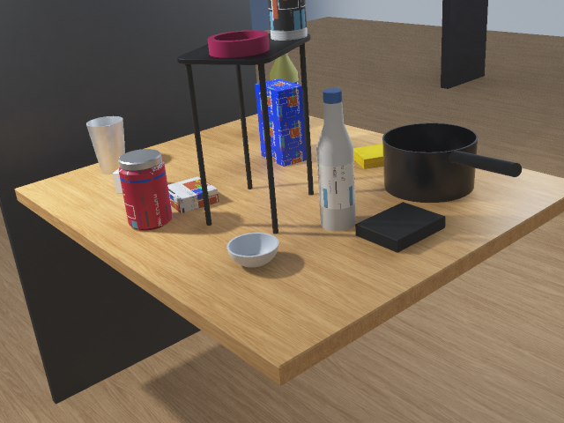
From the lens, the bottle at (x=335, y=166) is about 107 cm away.
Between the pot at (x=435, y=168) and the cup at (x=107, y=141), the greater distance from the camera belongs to the cup.
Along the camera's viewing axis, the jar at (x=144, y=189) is 114 cm out.
